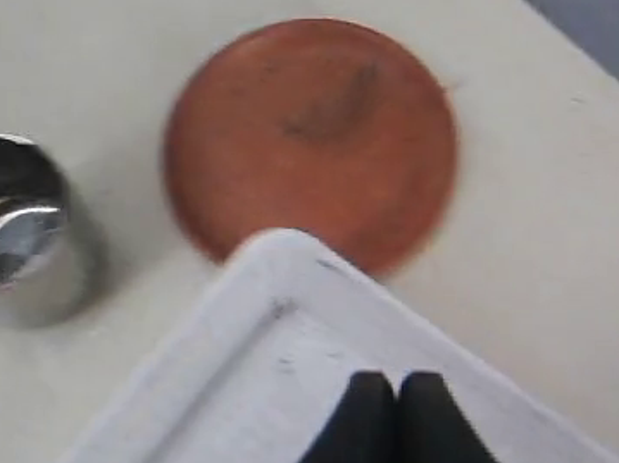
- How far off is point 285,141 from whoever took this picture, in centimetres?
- approx. 43.1 cm
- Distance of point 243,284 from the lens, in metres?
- approx. 0.416 m
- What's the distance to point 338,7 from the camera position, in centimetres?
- approx. 46.5 cm
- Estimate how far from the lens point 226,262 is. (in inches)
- approx. 16.3 in
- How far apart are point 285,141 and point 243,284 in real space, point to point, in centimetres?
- approx. 7.6 cm
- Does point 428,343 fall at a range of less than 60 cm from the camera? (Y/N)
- Y
